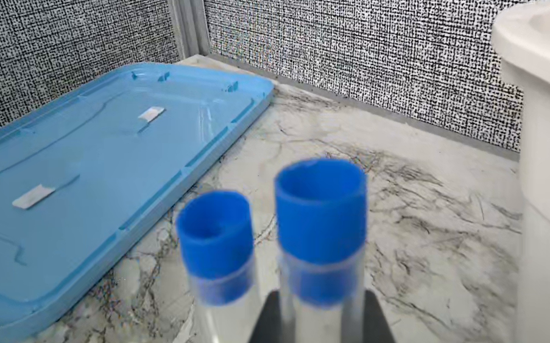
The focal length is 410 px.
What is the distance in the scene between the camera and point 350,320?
0.245 ft

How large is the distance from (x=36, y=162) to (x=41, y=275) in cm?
15.2

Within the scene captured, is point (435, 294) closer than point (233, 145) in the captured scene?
Yes

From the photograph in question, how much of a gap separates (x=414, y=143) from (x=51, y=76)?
0.49m

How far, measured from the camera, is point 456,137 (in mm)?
398

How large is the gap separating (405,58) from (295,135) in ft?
0.50

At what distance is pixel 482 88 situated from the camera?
38.7 cm

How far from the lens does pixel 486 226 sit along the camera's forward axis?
0.976 feet

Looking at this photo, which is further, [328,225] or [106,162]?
[106,162]

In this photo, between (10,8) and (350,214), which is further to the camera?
(10,8)

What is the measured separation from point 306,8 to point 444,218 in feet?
1.04

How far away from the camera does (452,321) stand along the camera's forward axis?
0.819 ft

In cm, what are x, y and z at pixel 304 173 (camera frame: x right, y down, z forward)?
(0.5, 0.0, 7.2)

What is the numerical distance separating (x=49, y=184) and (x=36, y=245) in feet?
0.25

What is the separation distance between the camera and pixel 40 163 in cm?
42.6

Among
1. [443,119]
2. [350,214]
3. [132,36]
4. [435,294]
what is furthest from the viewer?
[132,36]

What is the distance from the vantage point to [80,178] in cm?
40.1

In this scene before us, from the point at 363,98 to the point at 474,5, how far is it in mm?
176

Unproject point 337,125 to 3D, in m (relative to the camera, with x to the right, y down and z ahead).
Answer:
(0.066, -0.047, 0.428)

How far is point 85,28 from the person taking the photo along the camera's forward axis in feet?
1.93

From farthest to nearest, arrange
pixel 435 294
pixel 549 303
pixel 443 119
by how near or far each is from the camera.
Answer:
pixel 443 119 > pixel 435 294 > pixel 549 303

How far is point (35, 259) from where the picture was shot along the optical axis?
1.082 ft

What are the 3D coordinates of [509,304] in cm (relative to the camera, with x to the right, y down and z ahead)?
(14.2, 7.3, 25.1)
